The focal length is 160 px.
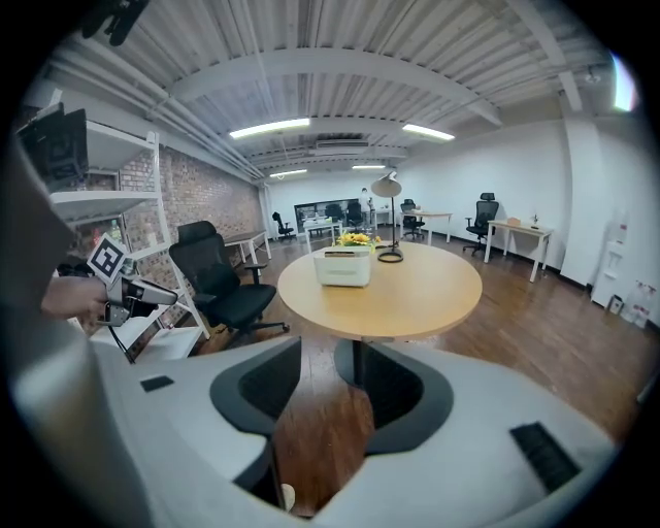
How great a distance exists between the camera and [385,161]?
199.69 inches

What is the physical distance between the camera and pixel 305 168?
494.5 centimetres

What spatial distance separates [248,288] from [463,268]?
1.551 m

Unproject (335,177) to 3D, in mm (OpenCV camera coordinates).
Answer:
(170, -3094, 5224)

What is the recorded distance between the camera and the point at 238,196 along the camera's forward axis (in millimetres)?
3702

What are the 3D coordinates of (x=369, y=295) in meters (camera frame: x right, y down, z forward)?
(0.129, 0.107, 0.505)

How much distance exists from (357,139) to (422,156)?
6.889 feet

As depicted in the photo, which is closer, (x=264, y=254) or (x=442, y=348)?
(x=442, y=348)

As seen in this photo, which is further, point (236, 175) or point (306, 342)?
point (236, 175)

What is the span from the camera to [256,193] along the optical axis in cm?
509.3

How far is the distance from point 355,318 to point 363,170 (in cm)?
609.5

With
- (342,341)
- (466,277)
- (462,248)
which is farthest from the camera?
(462,248)

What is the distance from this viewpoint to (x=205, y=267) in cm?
108.3

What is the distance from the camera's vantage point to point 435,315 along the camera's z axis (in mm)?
366

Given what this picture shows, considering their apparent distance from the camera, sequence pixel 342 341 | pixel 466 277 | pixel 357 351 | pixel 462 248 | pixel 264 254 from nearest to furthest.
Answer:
1. pixel 466 277
2. pixel 357 351
3. pixel 342 341
4. pixel 462 248
5. pixel 264 254

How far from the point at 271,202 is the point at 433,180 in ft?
17.552

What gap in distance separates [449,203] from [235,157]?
545.9cm

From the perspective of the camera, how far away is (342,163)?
5038mm

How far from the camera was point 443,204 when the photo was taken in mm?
3589

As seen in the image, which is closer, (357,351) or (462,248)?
(357,351)

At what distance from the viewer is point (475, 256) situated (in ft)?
8.029

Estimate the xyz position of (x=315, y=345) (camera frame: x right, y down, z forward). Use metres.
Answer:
(-0.126, 0.657, 1.148)

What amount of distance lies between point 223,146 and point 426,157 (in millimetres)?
5166
